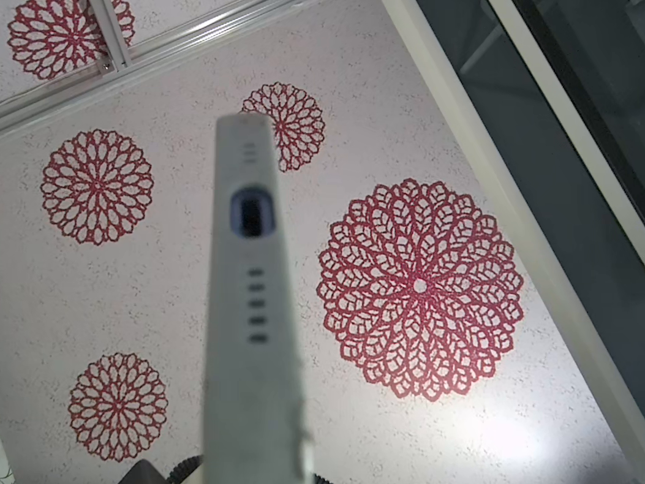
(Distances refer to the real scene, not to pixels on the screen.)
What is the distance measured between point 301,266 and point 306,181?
0.15 meters

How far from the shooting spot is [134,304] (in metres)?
0.68

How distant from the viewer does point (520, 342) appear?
2.675ft

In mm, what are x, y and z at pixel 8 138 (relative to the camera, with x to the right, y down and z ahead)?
(-572, -180, 679)

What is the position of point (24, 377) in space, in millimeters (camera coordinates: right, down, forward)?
(-507, 215, 612)

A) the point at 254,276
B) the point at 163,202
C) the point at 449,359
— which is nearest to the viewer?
the point at 254,276

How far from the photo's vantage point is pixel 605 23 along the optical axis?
2.00 meters

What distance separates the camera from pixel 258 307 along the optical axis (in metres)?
0.06

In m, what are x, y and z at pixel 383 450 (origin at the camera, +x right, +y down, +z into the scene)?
(0.101, 0.343, 0.726)

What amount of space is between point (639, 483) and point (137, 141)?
1048 mm

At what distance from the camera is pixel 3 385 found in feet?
1.97

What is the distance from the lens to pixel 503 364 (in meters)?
0.80

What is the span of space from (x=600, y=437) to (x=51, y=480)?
3.142ft

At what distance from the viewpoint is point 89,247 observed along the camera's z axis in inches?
26.68

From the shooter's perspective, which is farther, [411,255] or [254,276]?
[411,255]

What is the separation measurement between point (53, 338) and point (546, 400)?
881 millimetres

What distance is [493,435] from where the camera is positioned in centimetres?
77.2

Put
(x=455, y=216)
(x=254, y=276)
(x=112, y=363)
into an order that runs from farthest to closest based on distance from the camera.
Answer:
(x=455, y=216) > (x=112, y=363) > (x=254, y=276)

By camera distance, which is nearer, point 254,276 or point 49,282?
point 254,276

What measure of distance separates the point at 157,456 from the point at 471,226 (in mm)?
688

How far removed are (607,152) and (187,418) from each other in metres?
1.85

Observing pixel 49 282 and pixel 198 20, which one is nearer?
pixel 49 282

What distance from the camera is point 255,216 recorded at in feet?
0.26
